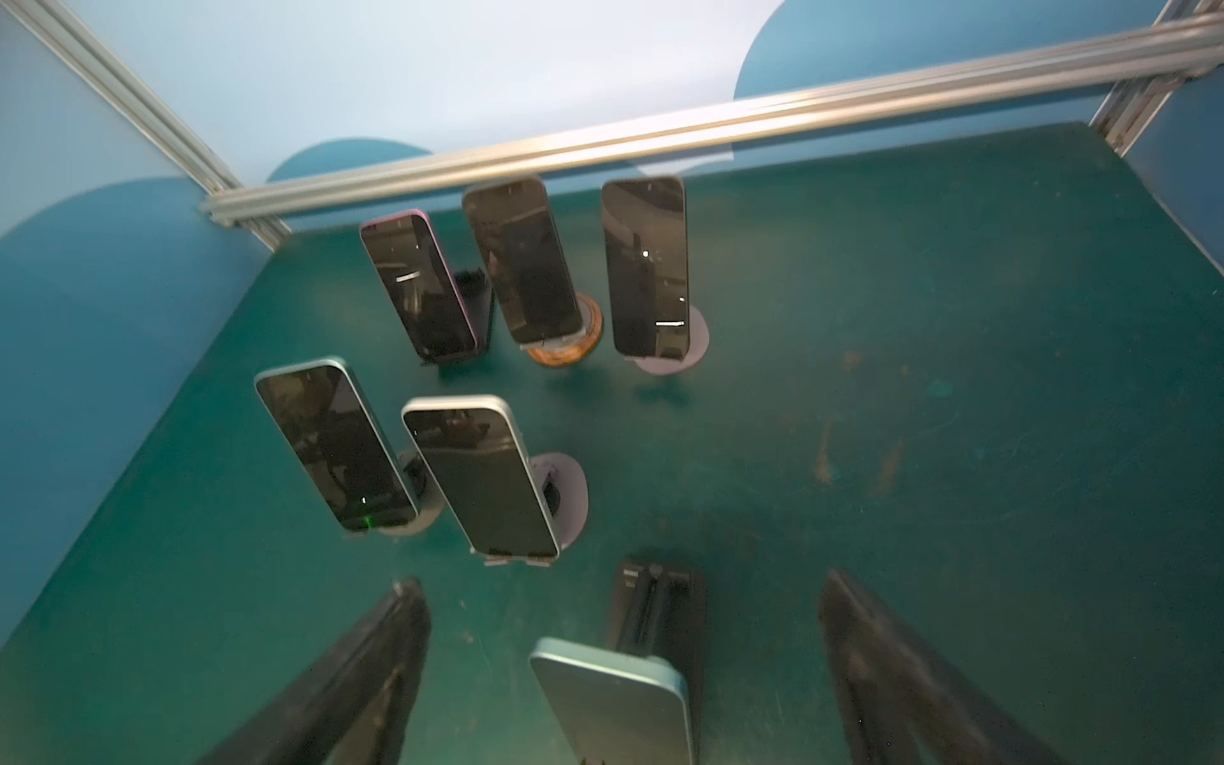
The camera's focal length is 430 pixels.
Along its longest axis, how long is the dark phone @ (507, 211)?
14.2 cm

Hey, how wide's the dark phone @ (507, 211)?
7.0 cm

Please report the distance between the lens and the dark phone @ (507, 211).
36.7 cm

